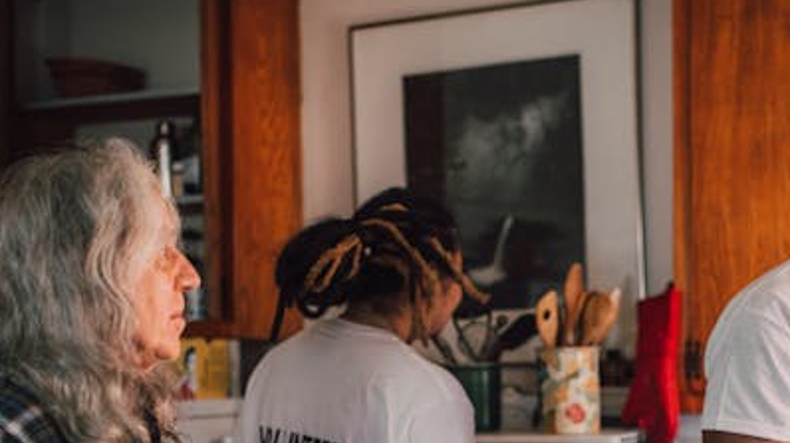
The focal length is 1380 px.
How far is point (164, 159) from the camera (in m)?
3.490
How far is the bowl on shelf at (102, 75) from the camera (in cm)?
358.4
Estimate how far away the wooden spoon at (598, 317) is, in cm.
307.0
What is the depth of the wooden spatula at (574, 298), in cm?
308.4
